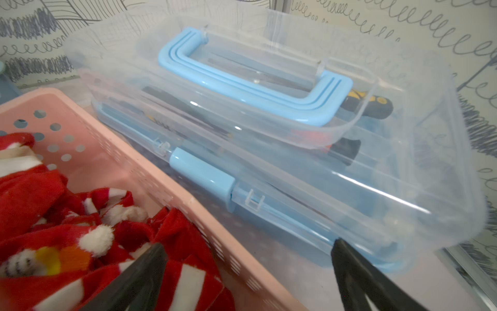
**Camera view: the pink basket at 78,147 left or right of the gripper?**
left

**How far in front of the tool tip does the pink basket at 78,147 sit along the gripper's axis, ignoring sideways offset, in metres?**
0.099 metres

